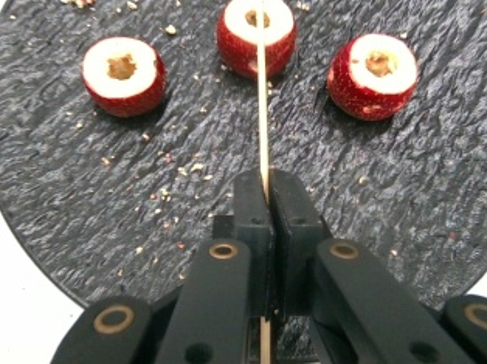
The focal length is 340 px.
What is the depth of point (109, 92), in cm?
11.7
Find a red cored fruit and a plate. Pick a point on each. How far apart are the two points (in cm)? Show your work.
Red cored fruit: pixel (373, 73), depth ≈ 12.3 cm
Plate: pixel (112, 186), depth ≈ 12.1 cm
Difference in the image plane ≈ 10.4 cm
Depth difference = 12.3 - 12.1 = 0.2 cm
Straight-line distance = √(difference in the image plane² + depth difference²) = √(10.4² + 0.2²) = 10.4 cm
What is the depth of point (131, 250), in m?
0.112
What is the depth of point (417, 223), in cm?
11.5
